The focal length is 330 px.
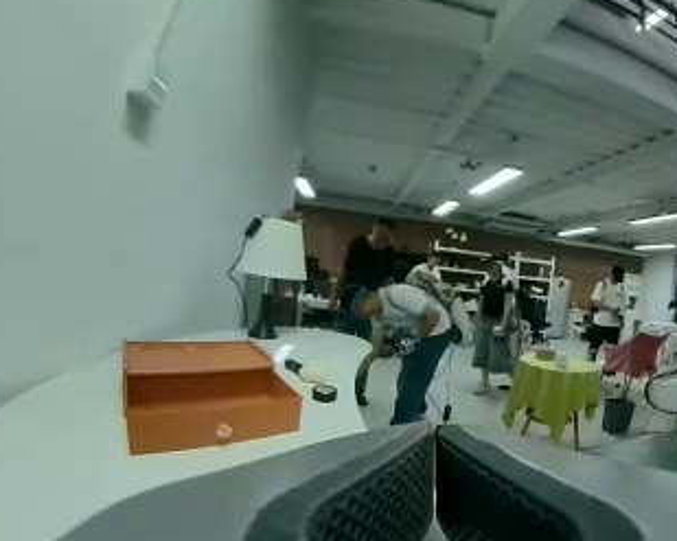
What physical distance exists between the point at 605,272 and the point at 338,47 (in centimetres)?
482.1

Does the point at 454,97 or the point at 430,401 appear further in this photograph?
the point at 430,401

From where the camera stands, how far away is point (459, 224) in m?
4.416

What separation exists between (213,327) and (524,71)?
2.240 meters

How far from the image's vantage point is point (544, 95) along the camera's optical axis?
2202 millimetres

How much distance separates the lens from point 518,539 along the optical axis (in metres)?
0.060

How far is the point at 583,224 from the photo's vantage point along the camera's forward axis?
12.864 ft

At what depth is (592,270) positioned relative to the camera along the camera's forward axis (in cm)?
403.2

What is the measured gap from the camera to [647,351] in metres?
2.785

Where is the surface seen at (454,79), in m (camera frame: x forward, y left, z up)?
(2.357, -0.877, 1.578)

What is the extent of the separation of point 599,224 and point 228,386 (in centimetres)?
505.8

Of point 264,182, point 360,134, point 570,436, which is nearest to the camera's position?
point 264,182

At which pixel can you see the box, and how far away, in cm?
(211, 390), 54.8 cm

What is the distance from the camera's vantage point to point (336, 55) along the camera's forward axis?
238.9 cm

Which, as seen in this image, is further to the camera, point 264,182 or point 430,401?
point 430,401

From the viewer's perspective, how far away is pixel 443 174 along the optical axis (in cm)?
409.1

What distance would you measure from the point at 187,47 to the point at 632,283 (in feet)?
18.623

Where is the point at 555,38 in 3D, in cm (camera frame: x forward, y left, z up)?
(143.5, -120.6, 142.3)
